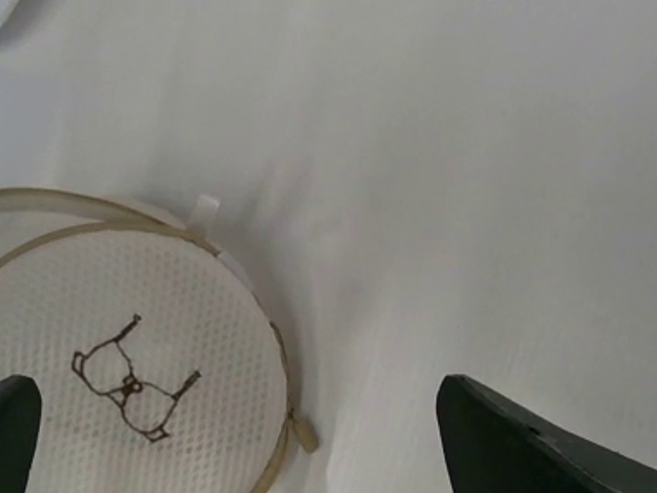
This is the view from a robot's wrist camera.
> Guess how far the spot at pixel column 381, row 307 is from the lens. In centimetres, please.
31.2cm or so.
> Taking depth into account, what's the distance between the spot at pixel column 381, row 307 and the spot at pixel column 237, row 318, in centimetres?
~6.6cm
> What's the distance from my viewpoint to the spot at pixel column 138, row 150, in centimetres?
I'd say 41.9cm.
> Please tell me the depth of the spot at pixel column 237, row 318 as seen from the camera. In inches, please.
It's 12.1in away.
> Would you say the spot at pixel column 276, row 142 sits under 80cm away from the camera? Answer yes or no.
yes
